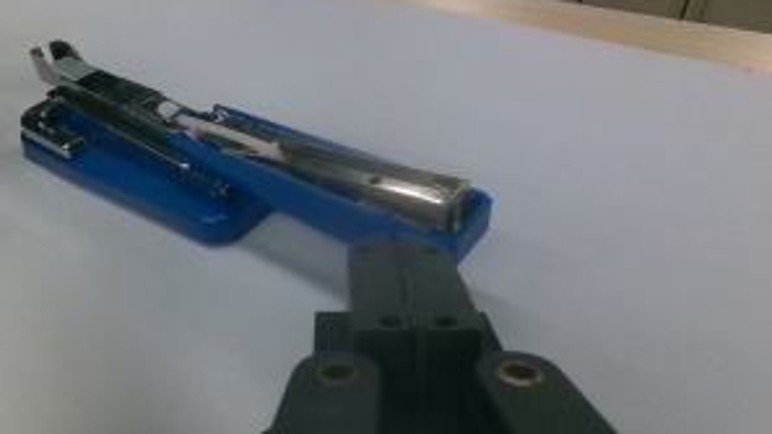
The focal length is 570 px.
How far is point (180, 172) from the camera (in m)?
0.208
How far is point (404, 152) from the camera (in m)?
0.236
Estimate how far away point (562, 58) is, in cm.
28.7
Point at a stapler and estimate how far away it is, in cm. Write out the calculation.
Pixel: (214, 167)
Opposite edges: (223, 244), (265, 121)
Size in pixels = √((265 − 223)² + (244 − 121)²) = 130 px
Physical size ≈ 4.6 cm
Depth = focal length × physical size ÷ size in pixels = 570 × 4.6 ÷ 130 = 20.2 cm
